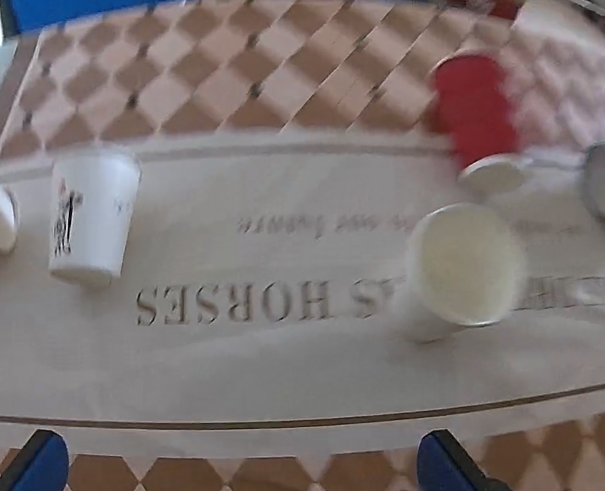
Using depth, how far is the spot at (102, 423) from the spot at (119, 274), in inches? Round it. ~4 in
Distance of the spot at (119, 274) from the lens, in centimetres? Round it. Approximately 29 cm.
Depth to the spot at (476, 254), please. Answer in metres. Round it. I'd say 0.25 m.
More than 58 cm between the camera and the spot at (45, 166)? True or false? false
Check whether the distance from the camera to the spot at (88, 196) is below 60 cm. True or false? true
